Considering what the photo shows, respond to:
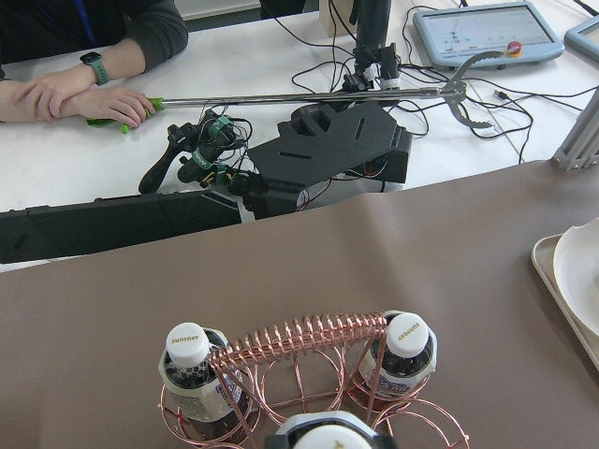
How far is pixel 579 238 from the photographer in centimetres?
59.5

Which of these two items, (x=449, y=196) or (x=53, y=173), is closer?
(x=449, y=196)

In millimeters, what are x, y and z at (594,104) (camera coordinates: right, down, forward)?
(400, -167, 588)

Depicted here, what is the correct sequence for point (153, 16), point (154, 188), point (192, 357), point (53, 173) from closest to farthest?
point (192, 357), point (154, 188), point (53, 173), point (153, 16)

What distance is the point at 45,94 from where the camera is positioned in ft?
2.86

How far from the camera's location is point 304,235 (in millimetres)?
628

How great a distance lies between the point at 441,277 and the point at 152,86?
0.78 metres

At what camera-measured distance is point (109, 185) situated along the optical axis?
82.6cm

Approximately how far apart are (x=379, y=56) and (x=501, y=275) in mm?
506

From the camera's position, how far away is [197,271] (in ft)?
1.97

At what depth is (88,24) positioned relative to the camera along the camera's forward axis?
1.04 meters

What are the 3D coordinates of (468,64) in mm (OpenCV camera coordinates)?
(313, -303, 809)

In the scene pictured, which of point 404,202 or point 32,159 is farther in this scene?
point 32,159

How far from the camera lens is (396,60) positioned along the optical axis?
86.4 centimetres

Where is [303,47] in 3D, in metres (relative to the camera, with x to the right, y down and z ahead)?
(0.009, -0.439, 1.063)

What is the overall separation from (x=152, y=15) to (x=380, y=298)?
0.85 meters

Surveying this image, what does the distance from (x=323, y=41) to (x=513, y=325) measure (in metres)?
0.81

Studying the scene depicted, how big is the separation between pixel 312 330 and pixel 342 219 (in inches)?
16.58

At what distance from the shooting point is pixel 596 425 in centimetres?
47.8

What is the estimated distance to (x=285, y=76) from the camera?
1.00 metres

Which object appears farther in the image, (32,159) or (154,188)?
(32,159)

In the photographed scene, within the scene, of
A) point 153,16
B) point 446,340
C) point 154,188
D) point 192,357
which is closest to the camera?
point 192,357

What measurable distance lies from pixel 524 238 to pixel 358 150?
0.27 meters
